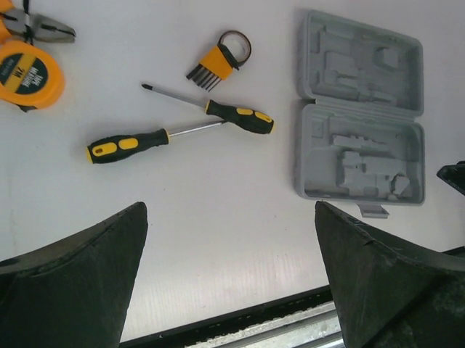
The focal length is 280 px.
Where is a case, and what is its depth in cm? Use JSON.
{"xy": [360, 139], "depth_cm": 38.9}
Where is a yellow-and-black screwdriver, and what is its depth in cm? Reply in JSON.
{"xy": [112, 148], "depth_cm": 27.8}
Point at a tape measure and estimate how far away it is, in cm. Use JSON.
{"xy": [31, 75], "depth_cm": 26.6}
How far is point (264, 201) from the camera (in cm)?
34.9
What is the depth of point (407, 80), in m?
0.424
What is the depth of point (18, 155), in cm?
27.4
